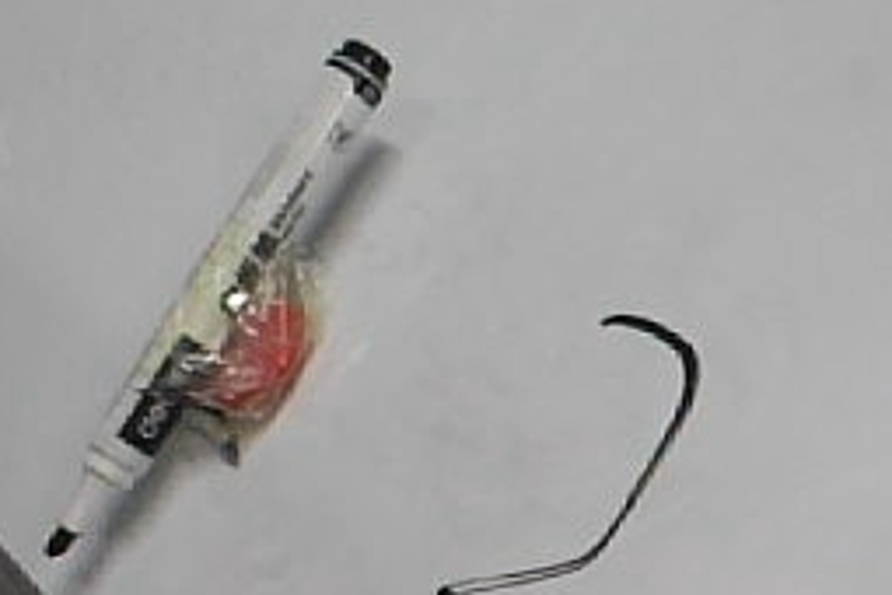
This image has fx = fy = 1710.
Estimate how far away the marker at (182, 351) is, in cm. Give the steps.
Physical span: about 13.7 cm
Endpoints: (57, 554), (371, 49)
Span in pixels = sqrt((371 - 57)^2 + (554 - 49)^2) = 595 px
Depth = focal length * physical span / span in pixels = 1710 * 13.7 / 595 = 39.4 cm
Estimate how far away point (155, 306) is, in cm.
44.0
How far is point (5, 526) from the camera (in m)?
0.429
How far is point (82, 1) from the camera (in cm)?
53.4
